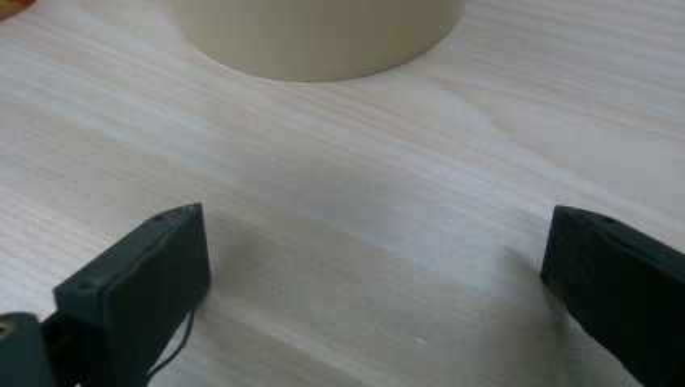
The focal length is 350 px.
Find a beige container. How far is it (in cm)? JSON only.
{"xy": [315, 37], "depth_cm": 11.2}
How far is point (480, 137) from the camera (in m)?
0.118
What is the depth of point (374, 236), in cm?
10.2
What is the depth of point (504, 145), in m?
0.116
